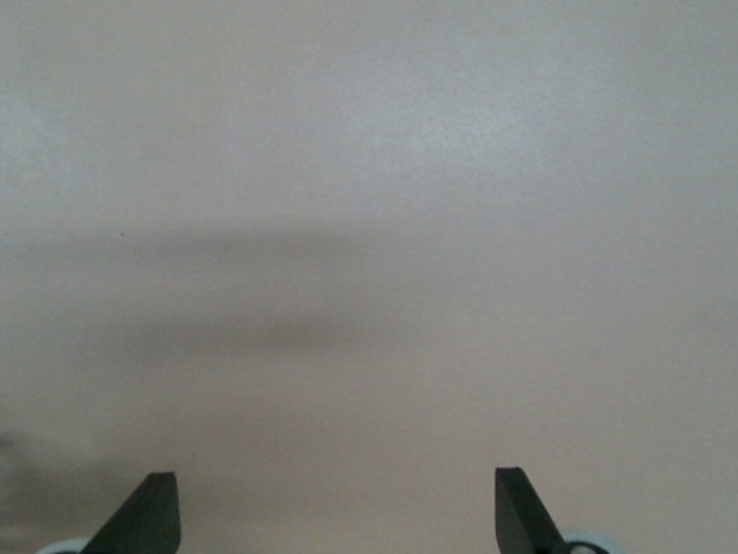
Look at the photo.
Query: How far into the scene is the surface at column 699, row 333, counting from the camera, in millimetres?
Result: approx. 589 millimetres
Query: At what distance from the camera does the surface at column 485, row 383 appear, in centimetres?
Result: approx. 60.2 centimetres
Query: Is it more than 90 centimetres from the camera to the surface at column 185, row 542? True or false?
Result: false
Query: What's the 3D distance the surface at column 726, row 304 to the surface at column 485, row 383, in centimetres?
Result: approx. 27.8 centimetres
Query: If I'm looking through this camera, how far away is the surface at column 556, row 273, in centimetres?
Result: approx. 57.9 centimetres
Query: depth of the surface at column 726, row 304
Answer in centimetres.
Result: approx. 58.3 centimetres
